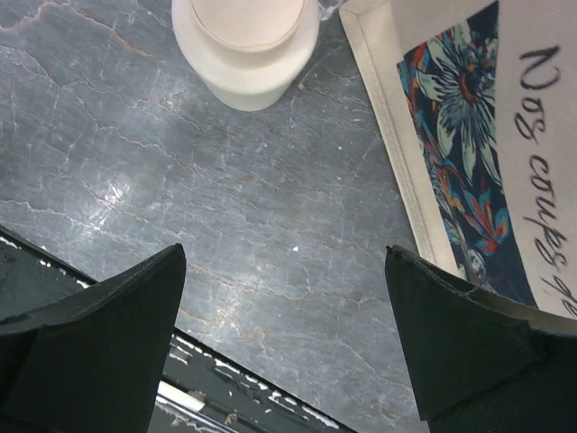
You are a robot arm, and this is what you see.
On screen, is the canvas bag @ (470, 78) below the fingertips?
No.
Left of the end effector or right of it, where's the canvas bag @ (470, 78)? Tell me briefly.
The canvas bag is positioned to the gripper's right.
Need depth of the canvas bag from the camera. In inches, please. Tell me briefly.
The canvas bag sits 7.0 inches from the camera.
